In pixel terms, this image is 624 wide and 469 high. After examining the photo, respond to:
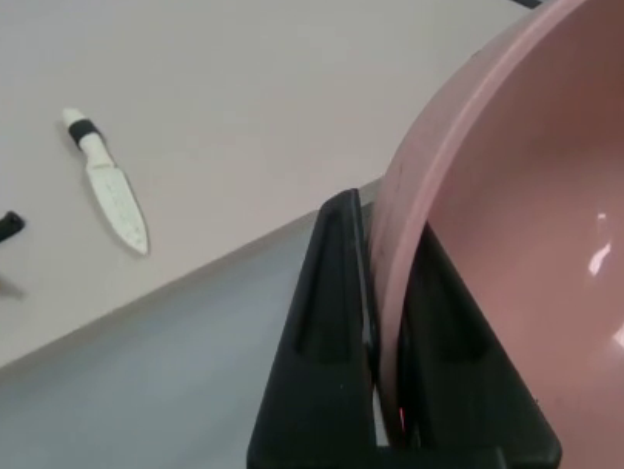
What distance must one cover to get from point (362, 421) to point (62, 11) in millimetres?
786

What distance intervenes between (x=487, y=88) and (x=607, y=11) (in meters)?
0.047

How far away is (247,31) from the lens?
2.226ft

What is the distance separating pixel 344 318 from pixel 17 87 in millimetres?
593

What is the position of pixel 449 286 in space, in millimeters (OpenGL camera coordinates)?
(23, -9, -83)

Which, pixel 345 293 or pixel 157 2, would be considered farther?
pixel 157 2

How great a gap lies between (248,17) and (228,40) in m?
0.081

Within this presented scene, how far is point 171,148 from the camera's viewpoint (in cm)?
48.0

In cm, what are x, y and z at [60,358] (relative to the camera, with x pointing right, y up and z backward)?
(-17.9, -8.9, -36.7)

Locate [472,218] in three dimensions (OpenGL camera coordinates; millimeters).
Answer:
(43, 4, -133)

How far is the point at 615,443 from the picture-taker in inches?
5.35

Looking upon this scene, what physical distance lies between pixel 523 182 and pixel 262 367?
50.0 cm

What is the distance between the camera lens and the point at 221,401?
579 mm

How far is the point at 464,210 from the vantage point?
131 millimetres

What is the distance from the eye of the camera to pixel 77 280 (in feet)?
1.198

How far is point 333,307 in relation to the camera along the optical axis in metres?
0.083

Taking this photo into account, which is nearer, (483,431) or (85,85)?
(483,431)

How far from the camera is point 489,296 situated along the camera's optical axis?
0.142 metres

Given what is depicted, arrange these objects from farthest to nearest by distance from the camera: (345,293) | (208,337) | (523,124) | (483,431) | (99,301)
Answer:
(208,337)
(99,301)
(523,124)
(345,293)
(483,431)

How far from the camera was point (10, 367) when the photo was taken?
32.2 cm

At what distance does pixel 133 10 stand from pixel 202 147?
0.351 meters

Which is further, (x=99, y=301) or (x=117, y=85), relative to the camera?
(x=117, y=85)

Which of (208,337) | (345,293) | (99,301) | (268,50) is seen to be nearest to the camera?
(345,293)
